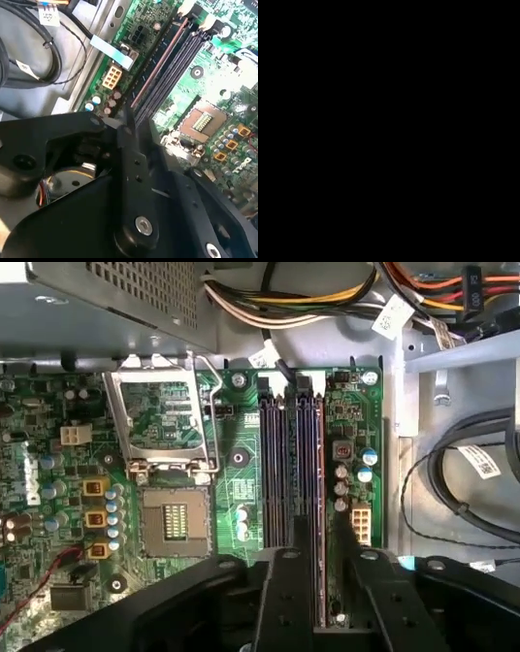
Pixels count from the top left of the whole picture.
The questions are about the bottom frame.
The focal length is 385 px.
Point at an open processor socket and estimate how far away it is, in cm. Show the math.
Location: (173, 521)
Edge pixels: (176, 489), (176, 557)
Apparent size = 557 − 489 = 68 px
Actual size ≈ 4.0 cm
Distance from the camera = focal length × actual size ÷ apparent size = 385 × 4.0 ÷ 68 = 22.6 cm
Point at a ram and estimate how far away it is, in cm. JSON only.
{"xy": [320, 497], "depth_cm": 20.3}
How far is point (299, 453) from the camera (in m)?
0.209
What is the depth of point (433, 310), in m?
0.187
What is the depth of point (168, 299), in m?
0.143
